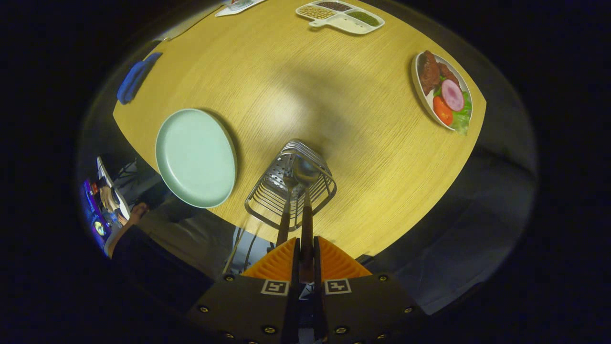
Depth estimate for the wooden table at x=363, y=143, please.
9.6 in from the camera.
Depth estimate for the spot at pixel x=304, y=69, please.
7.3 in from the camera.
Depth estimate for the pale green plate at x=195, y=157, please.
9.6 in from the camera.
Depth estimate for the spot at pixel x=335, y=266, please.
3.5 in from the camera.
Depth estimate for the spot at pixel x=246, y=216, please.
12.4 in from the camera.
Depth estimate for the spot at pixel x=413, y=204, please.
11.8 in from the camera.
